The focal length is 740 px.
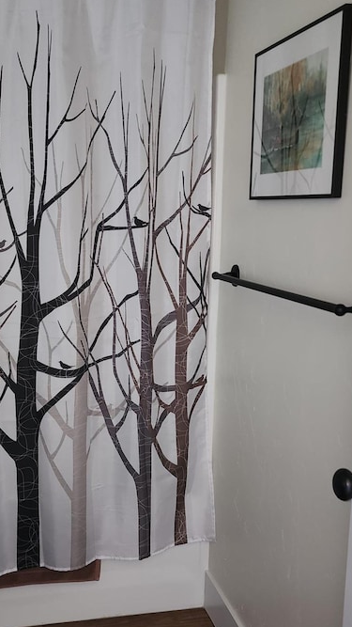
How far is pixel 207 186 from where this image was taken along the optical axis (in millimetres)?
2218

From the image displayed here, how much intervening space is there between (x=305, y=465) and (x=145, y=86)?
1139 mm

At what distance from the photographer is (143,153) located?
2.15m

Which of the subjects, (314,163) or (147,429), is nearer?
(314,163)

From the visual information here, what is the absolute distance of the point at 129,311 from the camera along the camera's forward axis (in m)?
2.20

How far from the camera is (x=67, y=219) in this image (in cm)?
211

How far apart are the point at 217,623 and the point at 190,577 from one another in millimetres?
191

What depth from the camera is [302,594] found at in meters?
1.74

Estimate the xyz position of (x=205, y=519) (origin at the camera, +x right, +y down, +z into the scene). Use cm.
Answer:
(10, 68, 239)

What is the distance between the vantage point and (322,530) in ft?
5.37

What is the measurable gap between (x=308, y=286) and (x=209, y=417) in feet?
2.63

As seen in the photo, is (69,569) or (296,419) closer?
(296,419)

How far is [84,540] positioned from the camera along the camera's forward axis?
7.45 feet

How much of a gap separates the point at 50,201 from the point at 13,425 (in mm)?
653

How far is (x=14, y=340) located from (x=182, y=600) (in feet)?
3.66

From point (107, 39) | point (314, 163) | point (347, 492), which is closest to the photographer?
point (347, 492)

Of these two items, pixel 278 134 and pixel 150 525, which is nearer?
pixel 278 134

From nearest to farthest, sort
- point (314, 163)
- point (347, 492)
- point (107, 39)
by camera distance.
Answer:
point (347, 492), point (314, 163), point (107, 39)

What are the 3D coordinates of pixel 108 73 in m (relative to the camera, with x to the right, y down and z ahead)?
(-0.19, -0.66, 2.09)

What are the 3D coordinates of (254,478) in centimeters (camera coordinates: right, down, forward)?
(22, 46, 205)

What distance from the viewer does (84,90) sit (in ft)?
6.83

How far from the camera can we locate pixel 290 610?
181cm

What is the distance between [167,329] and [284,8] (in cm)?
93
